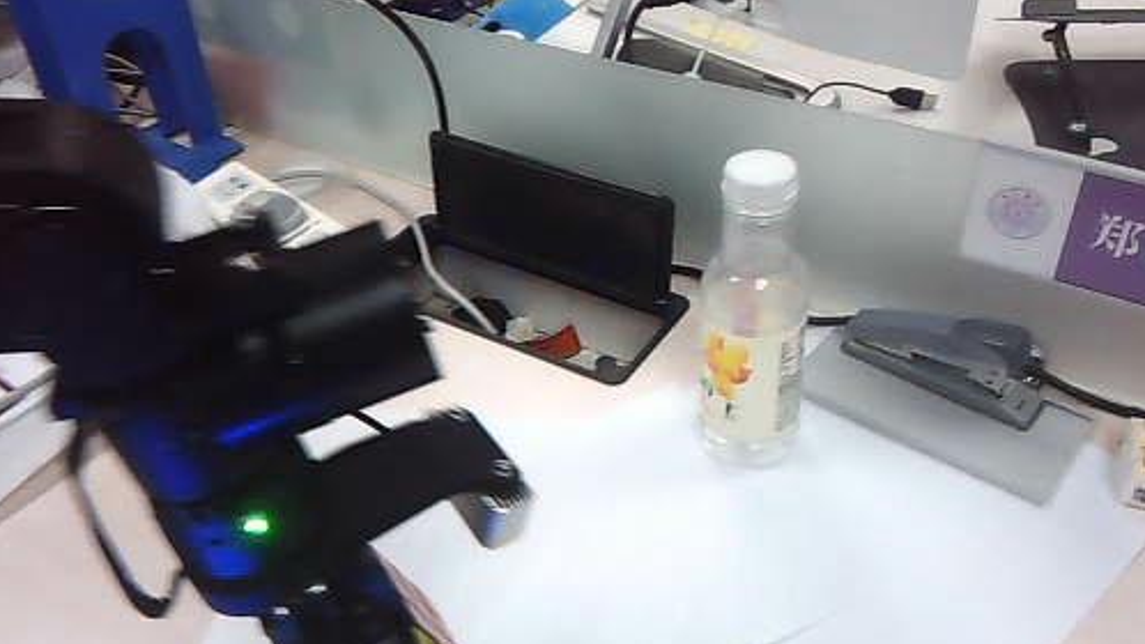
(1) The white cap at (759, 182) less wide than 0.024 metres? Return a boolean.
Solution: false
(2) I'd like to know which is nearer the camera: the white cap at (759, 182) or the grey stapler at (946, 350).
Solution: the white cap
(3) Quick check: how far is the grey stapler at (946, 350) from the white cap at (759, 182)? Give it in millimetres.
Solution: 226 millimetres
